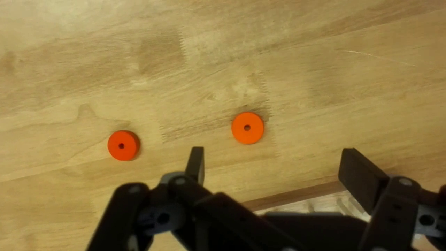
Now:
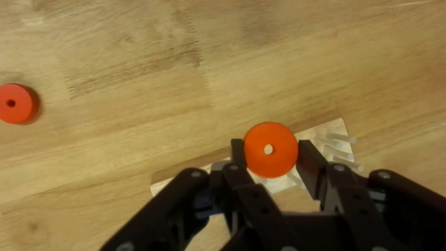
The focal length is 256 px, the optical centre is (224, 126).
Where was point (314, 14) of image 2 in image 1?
[383, 76]
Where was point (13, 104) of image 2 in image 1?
[122, 147]
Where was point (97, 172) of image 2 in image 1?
hidden
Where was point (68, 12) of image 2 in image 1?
[165, 74]
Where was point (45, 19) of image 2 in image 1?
[148, 80]
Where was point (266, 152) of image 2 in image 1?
hidden
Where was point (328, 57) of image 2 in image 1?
[394, 117]
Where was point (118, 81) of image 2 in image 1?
[200, 131]
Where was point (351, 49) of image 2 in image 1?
[420, 110]
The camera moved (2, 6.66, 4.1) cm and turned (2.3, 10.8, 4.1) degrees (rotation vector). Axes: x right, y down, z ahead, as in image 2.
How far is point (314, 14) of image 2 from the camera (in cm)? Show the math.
In image 1: (383, 76)
Lens distortion: small
With the camera's turn undone = (383, 76) rotated by (-2.3, -10.8, -4.1) degrees = (319, 82)
Parallax in y = 82 - 14 = 68 px
Pixels from centre = 82 - 126 = -44 px
Depth = (focal length * move down - pixels from centre * move ahead) / parallax = (256 * 6.66 - (-44) * 4.1) / 68 = (1704.96 - (-180.4)) / 68 = 1885.36 / 68 = 27.7 cm
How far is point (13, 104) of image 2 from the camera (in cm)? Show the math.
In image 1: (122, 147)
Lens distortion: small
With the camera's turn undone = (122, 147) rotated by (-2.3, -10.8, -4.1) degrees = (63, 170)
Parallax in y = 170 - 104 = 66 px
Pixels from centre = 170 - 126 = 44 px
Depth = (focal length * move down - pixels from centre * move ahead) / parallax = (256 * 6.66 - 44 * 4.1) / 66 = (1704.96 - 180.4) / 66 = 1524.56 / 66 = 23.1 cm
